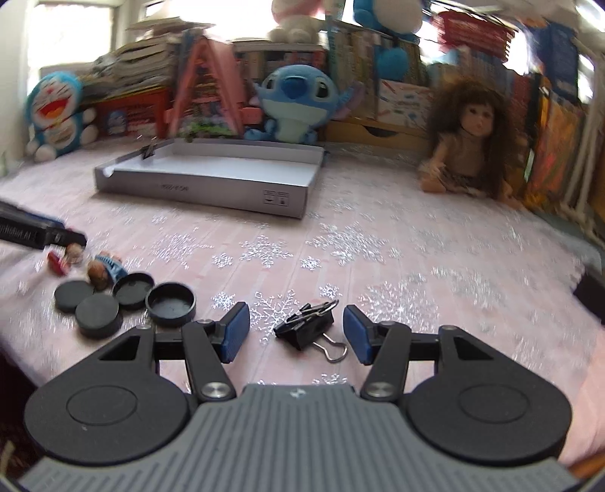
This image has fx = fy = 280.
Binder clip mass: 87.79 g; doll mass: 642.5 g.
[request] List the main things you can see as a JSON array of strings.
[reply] ["binder clip", "black round caps", "shallow box or tray", "small figurines", "plush toys", "doll with long brown hair", "books", "red basket", "patterned tablecloth", "robot gripper"]
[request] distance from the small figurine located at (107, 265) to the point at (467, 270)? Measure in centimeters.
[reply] 31.4 cm.
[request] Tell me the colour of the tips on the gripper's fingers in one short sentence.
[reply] The fingertips are blue.
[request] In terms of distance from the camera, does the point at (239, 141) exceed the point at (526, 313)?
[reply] Yes.
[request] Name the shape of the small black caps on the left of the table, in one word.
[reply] Round
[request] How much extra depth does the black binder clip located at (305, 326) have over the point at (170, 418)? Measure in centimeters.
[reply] 11.2 cm.
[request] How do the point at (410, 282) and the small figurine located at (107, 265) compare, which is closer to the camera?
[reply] The small figurine located at (107, 265).
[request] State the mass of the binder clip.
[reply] 87.79 g
